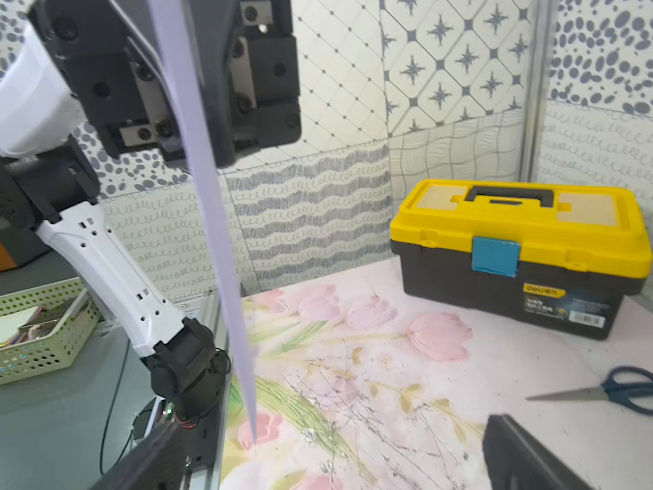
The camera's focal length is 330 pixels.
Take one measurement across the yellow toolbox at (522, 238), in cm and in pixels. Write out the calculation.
Actual span: about 21.6 cm
Edge pixels: (504, 314), (535, 184)
Span in pixels = sqrt((535 - 504)^2 + (314 - 184)^2) = 134 px
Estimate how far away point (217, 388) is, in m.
0.540
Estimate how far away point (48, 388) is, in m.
0.620
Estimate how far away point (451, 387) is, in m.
0.491
